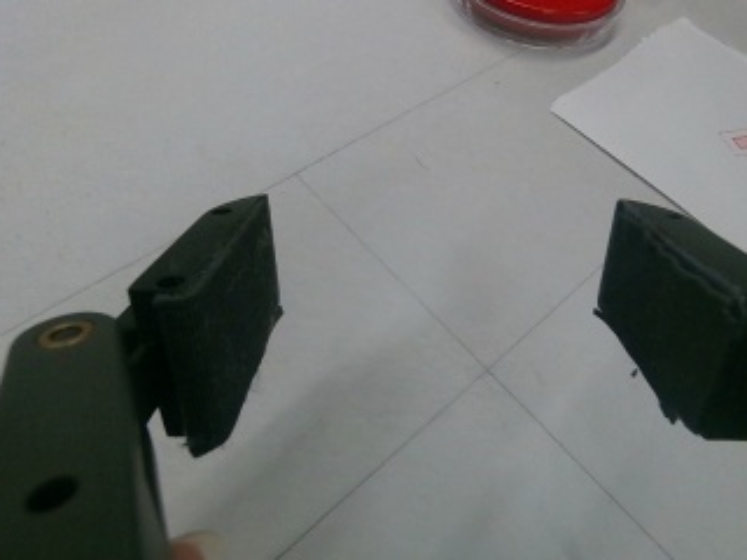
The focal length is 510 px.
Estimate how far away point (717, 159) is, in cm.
19.4
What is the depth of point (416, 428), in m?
0.13
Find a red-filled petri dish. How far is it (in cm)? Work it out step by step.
Location: (535, 22)
Edge pixels: (479, 24), (612, 24)
Size in the image = 612 - 479 = 133 px
Real size ≈ 6.0 cm
Distance = focal length · real size / size in the image = 510 · 6.0 / 133 = 23.0 cm
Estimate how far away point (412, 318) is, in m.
0.15
